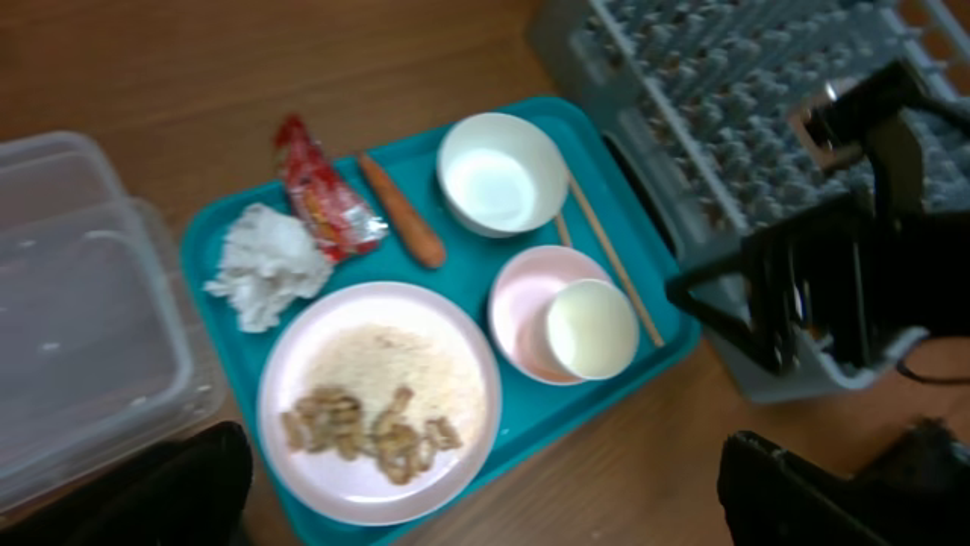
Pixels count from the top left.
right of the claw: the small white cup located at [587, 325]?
Yes
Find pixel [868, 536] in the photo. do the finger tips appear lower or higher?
Higher
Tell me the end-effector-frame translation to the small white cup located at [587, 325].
Right: 7.9 centimetres, down: 13.3 centimetres, forward: 25.8 centimetres
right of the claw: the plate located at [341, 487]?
No
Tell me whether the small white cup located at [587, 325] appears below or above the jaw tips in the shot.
Above
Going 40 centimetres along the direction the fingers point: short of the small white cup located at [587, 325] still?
No
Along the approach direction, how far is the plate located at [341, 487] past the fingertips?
19.4 centimetres
